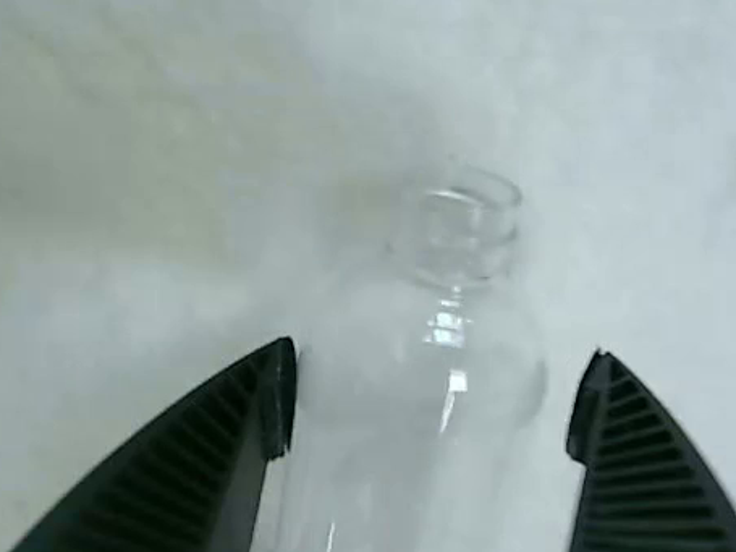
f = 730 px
[request] Distance of point (133, 94) from the lens? A rough figure will do.
[reply] 14 cm
[request] At what distance from the camera does point (369, 186) appear? A rough figure will do.
[reply] 14 cm
[request] At what distance from the camera does point (636, 523) appear? A rough figure will do.
[reply] 9 cm
[request] Is point (261, 59) nearer the camera than point (594, 541), or is it the reverse?
[reply] point (594, 541)
[request] Point (528, 220) — depth? A rough figure will do.
[reply] 14 cm
[request] the depth at point (418, 23)? A rough figure will do.
[reply] 13 cm
[request] Q: distance between point (418, 23) and point (133, 94)? A rough figure will do.
[reply] 5 cm
